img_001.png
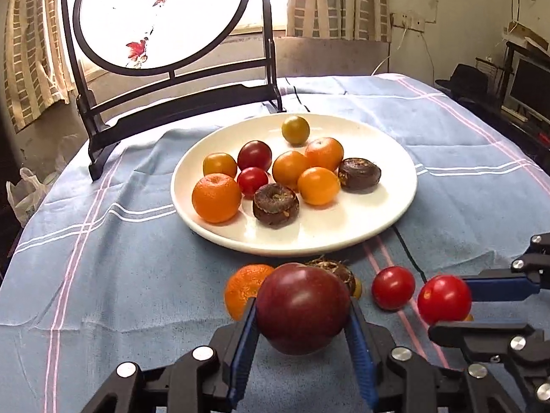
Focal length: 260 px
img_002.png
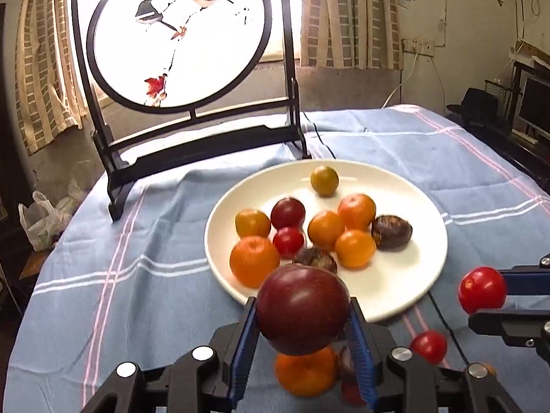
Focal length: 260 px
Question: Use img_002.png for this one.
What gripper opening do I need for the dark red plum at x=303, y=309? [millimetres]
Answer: It measures about 38 mm.

